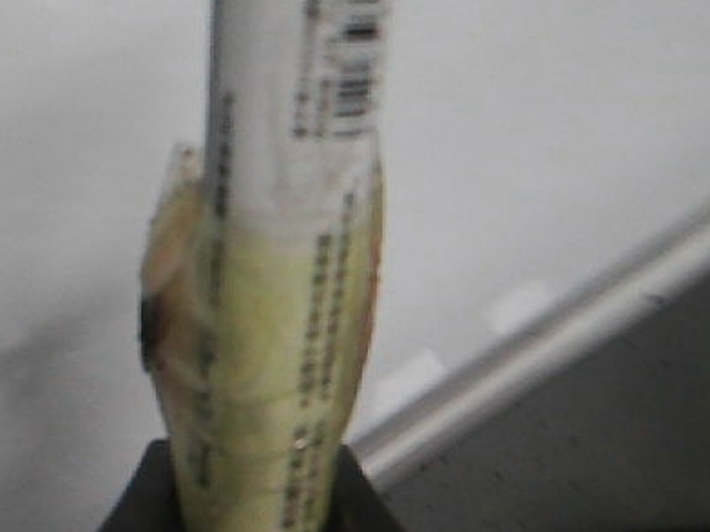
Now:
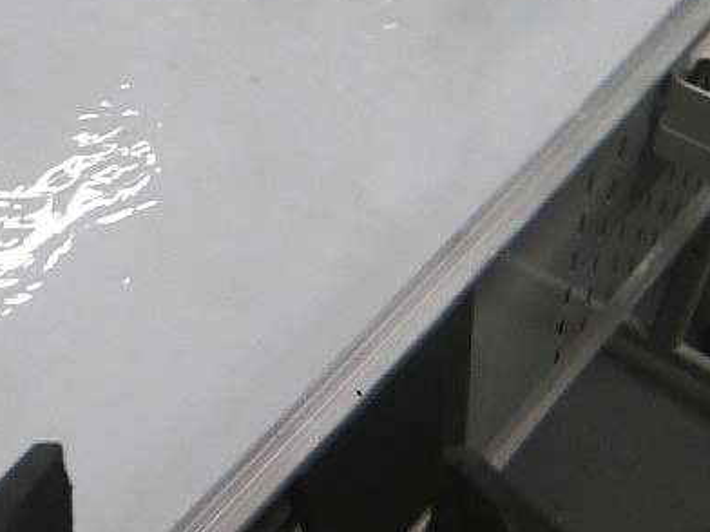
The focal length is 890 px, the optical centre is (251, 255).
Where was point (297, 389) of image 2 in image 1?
[587, 289]
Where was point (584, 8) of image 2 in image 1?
out of view
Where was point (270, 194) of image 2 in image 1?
[657, 12]
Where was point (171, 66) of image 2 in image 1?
out of view
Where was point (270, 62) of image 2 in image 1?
out of view
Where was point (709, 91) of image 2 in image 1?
out of view
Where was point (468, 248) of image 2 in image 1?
out of view
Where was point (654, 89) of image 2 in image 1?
out of view
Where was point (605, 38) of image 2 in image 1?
out of view
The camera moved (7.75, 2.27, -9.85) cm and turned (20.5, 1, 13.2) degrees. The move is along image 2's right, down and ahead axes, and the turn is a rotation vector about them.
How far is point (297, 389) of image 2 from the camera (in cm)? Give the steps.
Same point in image 1: (587, 289)
Lens distortion: small
Without the rotation = (587, 289) rotated by (-20.5, -1, -13.2) degrees = (628, 538)
Parallax in x = 628 - 297 = 331 px
Pixels from centre = 628 - 251 = 377 px
Depth = (focal length * move right - pixels from centre * move ahead) / parallax = (890 * 7.75 - 377 * (-9.85)) / 331 = (6897.5 - (-3713.45)) / 331 = 10610.95 / 331 = 32.1 cm
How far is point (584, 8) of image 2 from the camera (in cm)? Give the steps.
Same point in image 1: out of view, so can't triangulate
Depth ~ 39.4 cm
